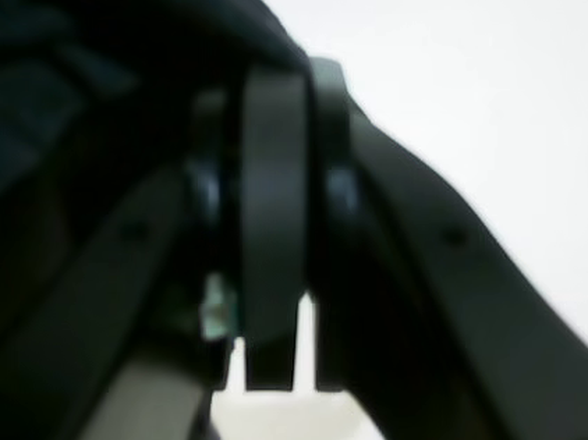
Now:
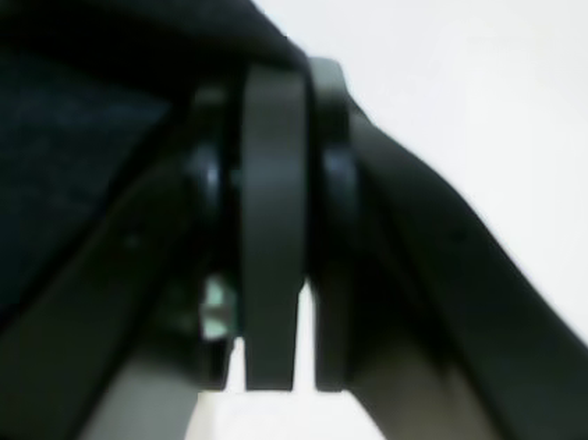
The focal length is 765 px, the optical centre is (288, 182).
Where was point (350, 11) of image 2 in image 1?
out of view
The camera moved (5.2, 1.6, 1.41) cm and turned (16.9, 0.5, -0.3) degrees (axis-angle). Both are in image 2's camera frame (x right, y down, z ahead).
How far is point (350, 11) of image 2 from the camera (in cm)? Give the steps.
Same point in image 1: out of view, so can't triangulate
Estimated depth ≈ 18.3 cm
